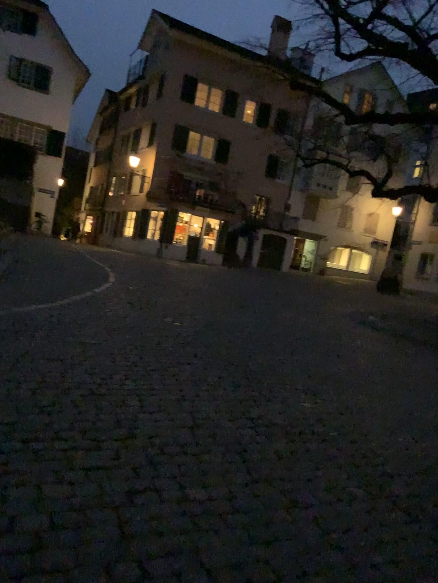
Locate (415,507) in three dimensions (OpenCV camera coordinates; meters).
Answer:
(1.12, 1.27, 2.74)

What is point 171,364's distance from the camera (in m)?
4.90

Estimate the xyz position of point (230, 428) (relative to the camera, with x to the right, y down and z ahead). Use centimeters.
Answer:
(9, 103, 347)

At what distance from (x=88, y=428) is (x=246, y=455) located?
1004 millimetres

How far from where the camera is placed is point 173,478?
2.59 metres

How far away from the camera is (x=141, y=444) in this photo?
293 centimetres

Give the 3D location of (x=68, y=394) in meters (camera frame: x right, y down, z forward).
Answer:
(-1.10, 0.80, 3.54)

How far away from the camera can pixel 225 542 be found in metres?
2.11

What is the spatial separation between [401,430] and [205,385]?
5.71ft

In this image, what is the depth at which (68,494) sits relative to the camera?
2.25 meters

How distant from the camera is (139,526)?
6.98ft

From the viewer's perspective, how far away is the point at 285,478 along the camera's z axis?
2840 mm

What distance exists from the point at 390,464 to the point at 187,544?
6.06ft

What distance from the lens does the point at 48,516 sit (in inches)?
80.9

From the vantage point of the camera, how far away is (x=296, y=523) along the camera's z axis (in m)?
2.36
